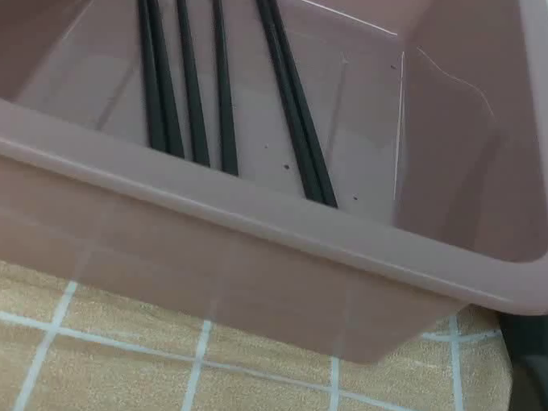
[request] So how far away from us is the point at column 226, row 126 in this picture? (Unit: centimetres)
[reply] 34.8
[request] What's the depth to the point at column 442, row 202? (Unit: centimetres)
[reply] 29.8
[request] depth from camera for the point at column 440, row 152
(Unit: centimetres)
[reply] 32.5
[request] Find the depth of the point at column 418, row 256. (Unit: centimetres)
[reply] 18.6
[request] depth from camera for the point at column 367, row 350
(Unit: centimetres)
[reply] 25.5
